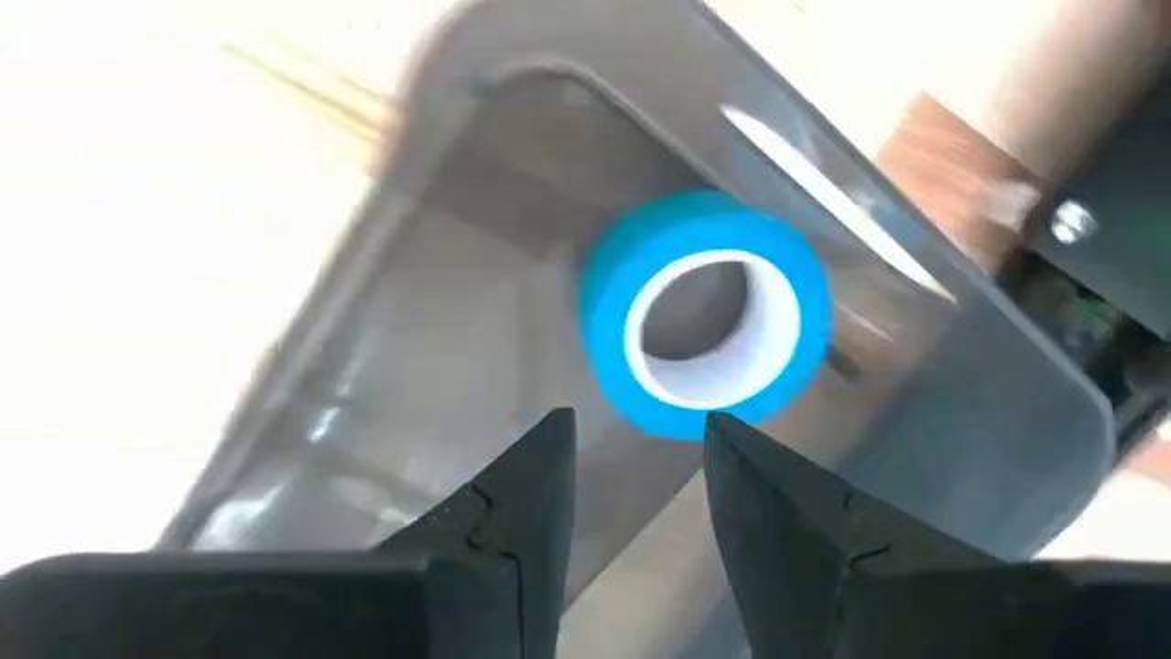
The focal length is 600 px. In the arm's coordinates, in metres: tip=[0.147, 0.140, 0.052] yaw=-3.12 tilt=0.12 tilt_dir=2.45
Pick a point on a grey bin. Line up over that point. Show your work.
Grey bin: at (348, 396)
Going straight down, the gripper lands at: (617, 343)
Gap right in the picture ≈ -0.077 m
Gap up in the picture ≈ -0.030 m
Picture right, in the arm's axes = (cos(yaw), sin(yaw)) = (cos(-3.12), sin(-3.12)) = (-1.000, -0.022)
Picture up, in the arm's axes = (-sin(yaw), cos(yaw)) = (0.022, -1.000)
Move = gap right * picture right + gap up * picture up = -0.077 * (-1.000, -0.022) + (-0.030) * (0.022, -1.000) = (0.076, 0.032) m
Target = tip + move = (0.147, 0.140) + (0.076, 0.032) = (0.223, 0.172) m
Distance to move = sqrt(0.076^2 + 0.032^2) = 0.082 m
Lined up before moving (within 0.02 m)? 0.082 >= 0.02, so no
